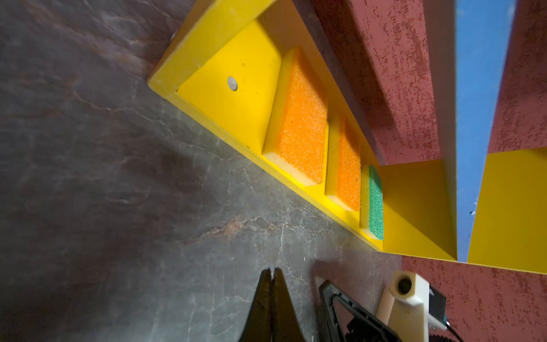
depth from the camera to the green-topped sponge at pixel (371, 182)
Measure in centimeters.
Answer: The depth is 34.8 cm.
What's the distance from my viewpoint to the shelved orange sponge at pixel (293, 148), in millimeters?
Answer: I'd estimate 165 mm.
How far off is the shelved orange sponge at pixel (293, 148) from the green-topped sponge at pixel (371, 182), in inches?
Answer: My estimate is 9.7 in.
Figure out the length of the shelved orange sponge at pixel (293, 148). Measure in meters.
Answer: Estimated 0.115 m.
